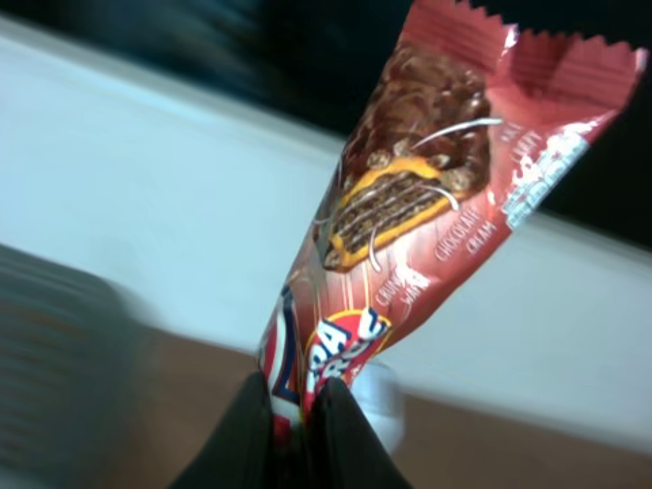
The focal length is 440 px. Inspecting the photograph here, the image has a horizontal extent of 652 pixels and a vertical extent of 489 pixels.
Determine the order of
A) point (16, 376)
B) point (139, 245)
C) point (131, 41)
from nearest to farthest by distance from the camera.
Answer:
point (16, 376), point (131, 41), point (139, 245)

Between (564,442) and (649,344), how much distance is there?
248 millimetres

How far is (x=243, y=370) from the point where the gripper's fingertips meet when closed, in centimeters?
62.1

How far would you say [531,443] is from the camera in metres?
0.84

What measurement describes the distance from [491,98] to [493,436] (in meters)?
0.86

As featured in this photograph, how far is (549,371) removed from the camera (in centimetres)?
86.5

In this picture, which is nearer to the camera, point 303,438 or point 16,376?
point 303,438

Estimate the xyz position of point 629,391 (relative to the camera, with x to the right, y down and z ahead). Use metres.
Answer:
(0.614, 0.299, 0.915)

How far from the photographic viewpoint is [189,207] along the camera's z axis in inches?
23.57

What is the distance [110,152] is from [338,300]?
547 mm

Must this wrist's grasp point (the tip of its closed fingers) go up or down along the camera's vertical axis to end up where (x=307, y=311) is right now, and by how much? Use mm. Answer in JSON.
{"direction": "up", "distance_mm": 20}

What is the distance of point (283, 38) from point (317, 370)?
1.806ft

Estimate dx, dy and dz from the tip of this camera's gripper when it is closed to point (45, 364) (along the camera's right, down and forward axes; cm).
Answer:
(-23.5, 6.9, 26.8)

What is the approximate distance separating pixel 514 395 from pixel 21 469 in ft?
2.69

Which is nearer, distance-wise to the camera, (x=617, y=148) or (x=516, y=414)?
(x=617, y=148)

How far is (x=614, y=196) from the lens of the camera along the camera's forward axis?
2.271 ft

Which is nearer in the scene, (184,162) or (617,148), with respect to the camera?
(184,162)

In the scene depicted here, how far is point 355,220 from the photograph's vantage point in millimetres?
90

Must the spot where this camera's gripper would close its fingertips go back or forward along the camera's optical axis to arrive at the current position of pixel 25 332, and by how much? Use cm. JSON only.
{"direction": "forward", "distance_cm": 24.5}

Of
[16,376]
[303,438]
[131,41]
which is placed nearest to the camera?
[303,438]

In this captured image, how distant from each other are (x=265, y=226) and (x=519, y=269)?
1.371ft

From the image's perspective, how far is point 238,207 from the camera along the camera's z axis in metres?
0.61

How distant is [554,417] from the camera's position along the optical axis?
0.92 meters

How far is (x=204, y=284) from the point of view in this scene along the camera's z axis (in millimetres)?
664

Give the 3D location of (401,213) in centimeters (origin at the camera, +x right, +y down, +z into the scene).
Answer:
(1.5, -0.6, 8.8)

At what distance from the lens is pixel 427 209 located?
0.09 metres

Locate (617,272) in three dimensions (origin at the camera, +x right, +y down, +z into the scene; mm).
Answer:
(484, 47, 752)
